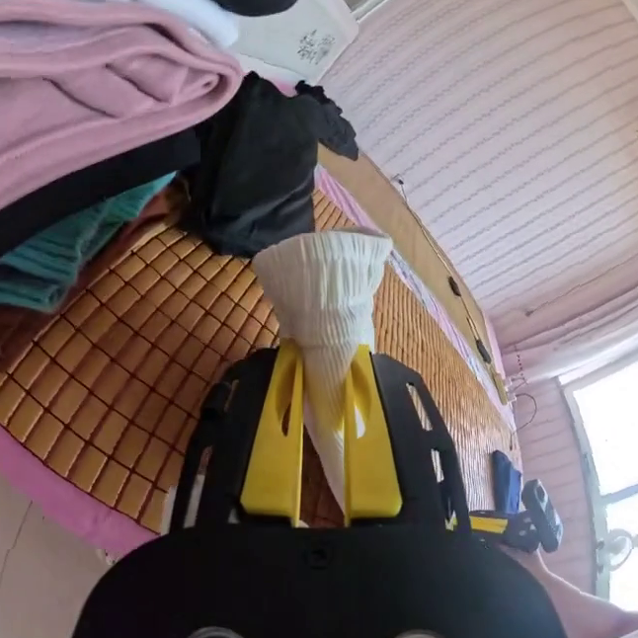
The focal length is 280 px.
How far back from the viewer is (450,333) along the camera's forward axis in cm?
120.1

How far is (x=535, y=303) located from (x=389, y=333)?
2.245m

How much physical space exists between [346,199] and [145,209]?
33.72 inches

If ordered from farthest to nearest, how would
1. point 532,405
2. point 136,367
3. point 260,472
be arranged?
point 532,405 → point 136,367 → point 260,472

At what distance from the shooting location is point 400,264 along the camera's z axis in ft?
3.646

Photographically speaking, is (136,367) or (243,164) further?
(243,164)

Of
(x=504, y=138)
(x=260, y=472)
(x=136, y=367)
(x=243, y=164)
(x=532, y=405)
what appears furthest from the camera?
(x=532, y=405)

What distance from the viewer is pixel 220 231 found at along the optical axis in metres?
0.376

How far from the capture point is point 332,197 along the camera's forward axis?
3.084ft

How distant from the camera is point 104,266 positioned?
0.290 m

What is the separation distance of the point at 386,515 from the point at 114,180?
27.4cm

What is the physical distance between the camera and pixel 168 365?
313 millimetres

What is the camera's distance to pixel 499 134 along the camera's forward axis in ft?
4.691

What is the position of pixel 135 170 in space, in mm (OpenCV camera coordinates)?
(-162, -132, 195)

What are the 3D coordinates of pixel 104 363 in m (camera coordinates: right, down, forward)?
(-0.245, 0.047, 0.258)

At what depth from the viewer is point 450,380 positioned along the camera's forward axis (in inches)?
37.40

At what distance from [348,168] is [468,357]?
3.724 ft

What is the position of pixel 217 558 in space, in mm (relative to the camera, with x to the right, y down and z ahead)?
(-21, 48, 41)

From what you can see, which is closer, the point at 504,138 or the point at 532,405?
the point at 504,138

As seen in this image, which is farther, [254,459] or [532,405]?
[532,405]

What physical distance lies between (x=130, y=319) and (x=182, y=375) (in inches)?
3.83

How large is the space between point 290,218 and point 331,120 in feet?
4.166

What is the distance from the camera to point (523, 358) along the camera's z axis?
2135 millimetres
